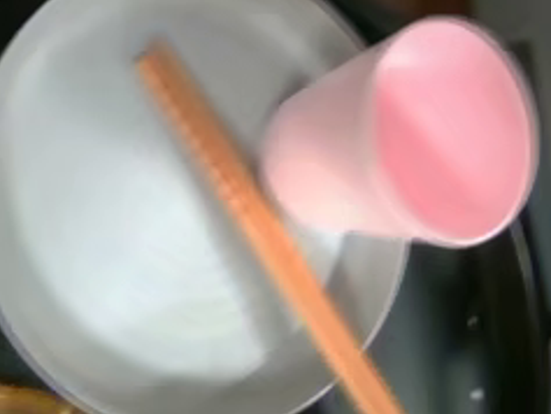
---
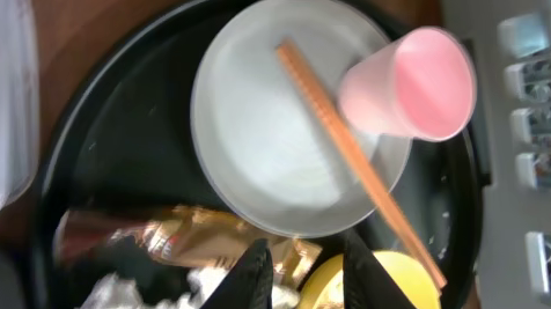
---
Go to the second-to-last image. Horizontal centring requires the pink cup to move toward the left.
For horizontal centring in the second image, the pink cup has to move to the left.
